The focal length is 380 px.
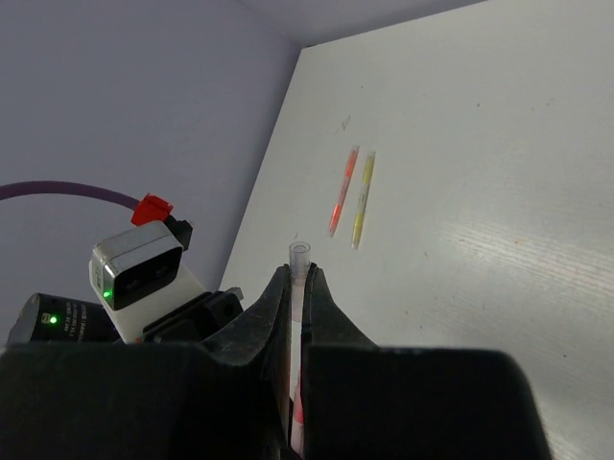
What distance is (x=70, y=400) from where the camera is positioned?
0.102ft

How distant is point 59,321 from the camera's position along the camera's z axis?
24.8 centimetres

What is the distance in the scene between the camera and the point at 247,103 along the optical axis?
2.753 ft

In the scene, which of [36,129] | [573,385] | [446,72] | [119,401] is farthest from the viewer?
[36,129]

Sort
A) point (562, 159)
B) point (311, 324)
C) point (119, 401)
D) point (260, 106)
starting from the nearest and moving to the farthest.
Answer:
point (119, 401), point (311, 324), point (562, 159), point (260, 106)

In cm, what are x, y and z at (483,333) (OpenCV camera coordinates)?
(17.5, 10.9, 39.0)

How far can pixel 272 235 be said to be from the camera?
748 millimetres

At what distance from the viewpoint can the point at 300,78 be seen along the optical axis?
0.821 m

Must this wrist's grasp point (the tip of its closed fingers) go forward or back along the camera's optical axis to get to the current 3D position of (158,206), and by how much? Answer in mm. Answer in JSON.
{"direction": "forward", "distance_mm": 86}

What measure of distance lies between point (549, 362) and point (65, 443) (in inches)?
15.79

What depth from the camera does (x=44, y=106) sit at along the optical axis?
2.096 feet

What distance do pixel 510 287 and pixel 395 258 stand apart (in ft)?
0.504

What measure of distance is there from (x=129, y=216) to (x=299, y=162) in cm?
35.9

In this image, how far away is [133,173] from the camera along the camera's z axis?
0.742m

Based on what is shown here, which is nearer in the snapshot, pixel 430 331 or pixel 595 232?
pixel 595 232

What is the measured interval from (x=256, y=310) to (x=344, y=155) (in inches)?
22.18

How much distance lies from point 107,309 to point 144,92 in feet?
2.047

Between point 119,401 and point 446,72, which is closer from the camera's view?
point 119,401

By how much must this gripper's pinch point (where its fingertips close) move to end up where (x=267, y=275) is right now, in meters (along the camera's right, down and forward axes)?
(-0.086, 0.073, 0.580)

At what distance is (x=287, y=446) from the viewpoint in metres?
0.086

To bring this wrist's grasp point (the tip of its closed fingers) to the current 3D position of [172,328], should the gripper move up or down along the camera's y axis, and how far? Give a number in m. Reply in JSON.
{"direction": "down", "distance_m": 0.039}

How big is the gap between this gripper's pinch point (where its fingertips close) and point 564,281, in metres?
0.308

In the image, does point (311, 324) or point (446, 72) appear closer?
point (311, 324)

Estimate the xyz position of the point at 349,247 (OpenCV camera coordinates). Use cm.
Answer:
(5.3, 3.0, 57.4)

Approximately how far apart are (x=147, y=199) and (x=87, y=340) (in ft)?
0.359

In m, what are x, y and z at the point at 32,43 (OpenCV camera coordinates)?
(-0.463, -0.303, 0.612)

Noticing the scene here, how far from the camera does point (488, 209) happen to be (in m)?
0.418
